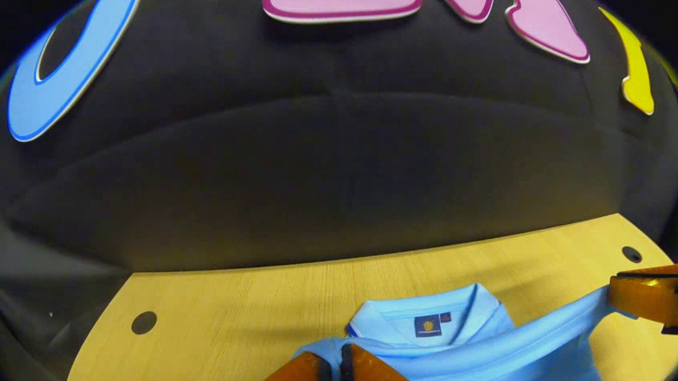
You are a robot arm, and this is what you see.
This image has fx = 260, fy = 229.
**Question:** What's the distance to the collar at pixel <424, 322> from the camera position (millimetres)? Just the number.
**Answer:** 235

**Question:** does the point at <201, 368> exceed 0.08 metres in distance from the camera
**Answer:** yep

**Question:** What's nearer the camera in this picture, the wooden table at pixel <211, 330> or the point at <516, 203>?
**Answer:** wooden table at pixel <211, 330>

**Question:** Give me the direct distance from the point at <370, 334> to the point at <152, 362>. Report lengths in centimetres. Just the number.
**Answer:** 27.4

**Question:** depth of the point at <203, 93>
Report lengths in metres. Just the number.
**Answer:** 0.181

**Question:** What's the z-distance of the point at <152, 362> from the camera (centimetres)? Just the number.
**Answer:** 17.9

